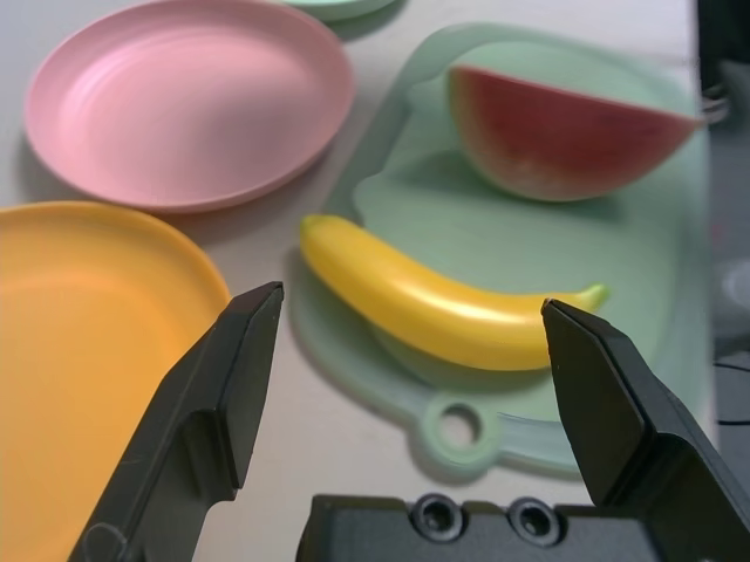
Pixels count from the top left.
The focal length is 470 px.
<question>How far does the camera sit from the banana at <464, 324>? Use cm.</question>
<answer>It's about 20.1cm away.</answer>
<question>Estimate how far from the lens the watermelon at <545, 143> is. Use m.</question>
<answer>The watermelon at <545, 143> sits about 0.245m away.</answer>
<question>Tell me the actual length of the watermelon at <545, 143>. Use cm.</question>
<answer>around 10.8cm</answer>
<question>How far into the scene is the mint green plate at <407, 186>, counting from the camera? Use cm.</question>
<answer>Estimated at 28.5cm.</answer>
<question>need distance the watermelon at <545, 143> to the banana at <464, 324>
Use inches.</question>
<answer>About 4.5in, straight-line.</answer>
